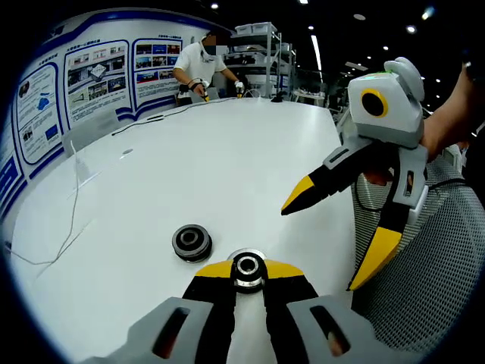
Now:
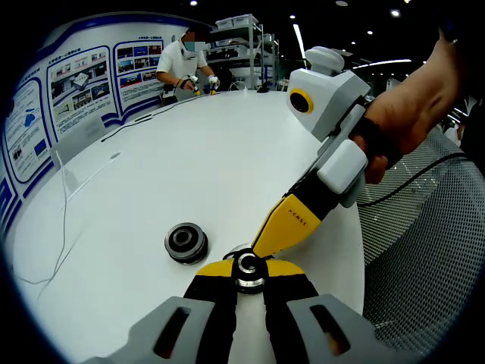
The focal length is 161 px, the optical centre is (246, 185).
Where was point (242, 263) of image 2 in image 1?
[241, 265]
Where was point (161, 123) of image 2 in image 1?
[175, 124]
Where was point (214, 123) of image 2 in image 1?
[226, 129]
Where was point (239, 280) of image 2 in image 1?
[238, 281]
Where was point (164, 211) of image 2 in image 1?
[173, 211]
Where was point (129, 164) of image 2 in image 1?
[141, 161]
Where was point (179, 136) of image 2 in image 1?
[192, 140]
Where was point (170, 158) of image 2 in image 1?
[182, 160]
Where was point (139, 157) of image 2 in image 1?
[152, 156]
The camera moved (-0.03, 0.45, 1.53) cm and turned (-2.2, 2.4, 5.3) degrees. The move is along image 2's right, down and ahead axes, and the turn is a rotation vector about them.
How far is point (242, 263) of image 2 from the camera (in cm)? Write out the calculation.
Same point in image 1: (241, 265)
Lens distortion: too large to triangulate
Depth ~ 12.3 cm
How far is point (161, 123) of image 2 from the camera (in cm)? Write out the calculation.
Same point in image 1: (175, 124)
Lens distortion: too large to triangulate
Depth ~ 59.1 cm
